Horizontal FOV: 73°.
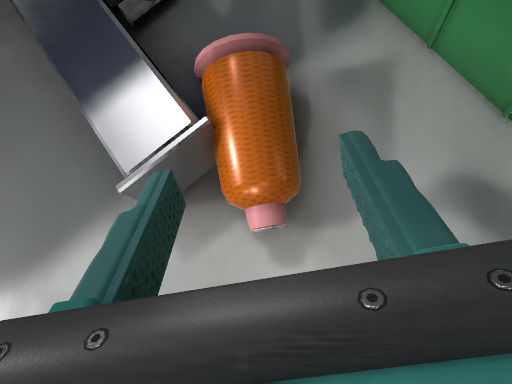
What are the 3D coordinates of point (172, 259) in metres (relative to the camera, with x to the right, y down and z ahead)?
(-0.060, 0.048, 0.245)

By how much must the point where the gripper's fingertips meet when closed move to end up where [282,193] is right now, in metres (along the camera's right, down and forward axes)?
(0.015, 0.010, 0.051)

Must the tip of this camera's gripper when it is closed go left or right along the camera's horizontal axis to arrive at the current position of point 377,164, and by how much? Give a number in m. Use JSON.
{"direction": "right", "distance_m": 0.040}

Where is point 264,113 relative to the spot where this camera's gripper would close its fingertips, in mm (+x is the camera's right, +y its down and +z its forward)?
(4, -37, 49)

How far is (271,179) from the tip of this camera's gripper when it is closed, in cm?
4.5

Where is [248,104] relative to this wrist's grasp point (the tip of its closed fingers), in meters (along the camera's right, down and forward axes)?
(-0.005, -0.042, 0.049)

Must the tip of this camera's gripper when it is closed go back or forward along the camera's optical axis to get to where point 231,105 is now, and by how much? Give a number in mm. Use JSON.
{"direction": "forward", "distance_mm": 51}

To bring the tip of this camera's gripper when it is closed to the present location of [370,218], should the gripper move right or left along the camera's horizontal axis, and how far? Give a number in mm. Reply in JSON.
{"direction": "right", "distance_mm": 35}

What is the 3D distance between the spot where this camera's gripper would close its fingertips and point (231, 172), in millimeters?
53

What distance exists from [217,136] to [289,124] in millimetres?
45

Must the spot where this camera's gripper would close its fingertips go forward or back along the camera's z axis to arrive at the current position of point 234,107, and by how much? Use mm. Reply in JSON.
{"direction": "forward", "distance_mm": 51}

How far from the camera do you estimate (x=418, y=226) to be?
8.6 centimetres

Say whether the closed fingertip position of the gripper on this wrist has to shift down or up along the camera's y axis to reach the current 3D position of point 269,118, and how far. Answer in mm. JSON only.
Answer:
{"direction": "up", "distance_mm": 34}

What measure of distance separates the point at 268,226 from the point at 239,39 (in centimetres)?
11.3

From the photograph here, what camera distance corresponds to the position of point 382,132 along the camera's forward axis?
0.791ft

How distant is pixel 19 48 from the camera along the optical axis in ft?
1.050

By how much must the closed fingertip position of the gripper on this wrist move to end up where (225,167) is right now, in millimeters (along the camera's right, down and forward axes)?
(-19, -6, 54)

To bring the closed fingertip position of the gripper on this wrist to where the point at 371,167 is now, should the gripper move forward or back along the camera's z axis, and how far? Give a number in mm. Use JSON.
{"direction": "back", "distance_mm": 39}

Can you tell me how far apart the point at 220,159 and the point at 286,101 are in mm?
55

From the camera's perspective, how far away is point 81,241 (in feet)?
0.857
